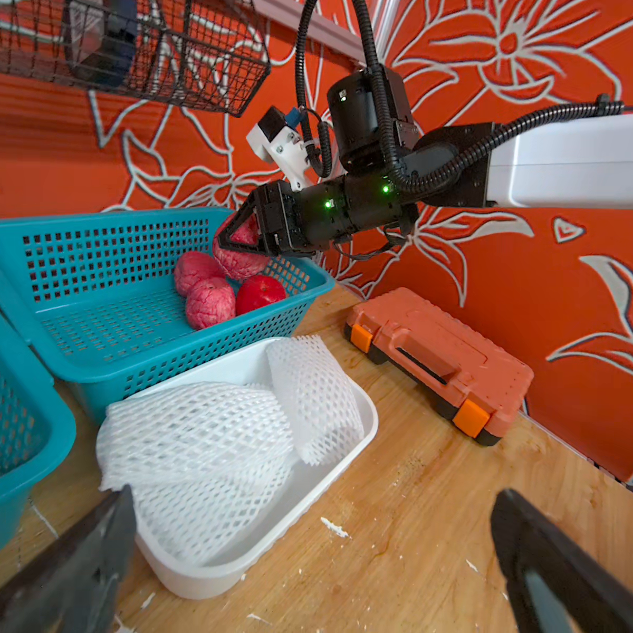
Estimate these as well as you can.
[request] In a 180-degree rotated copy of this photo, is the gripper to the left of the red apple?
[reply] yes
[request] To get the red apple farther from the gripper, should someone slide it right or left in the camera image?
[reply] left
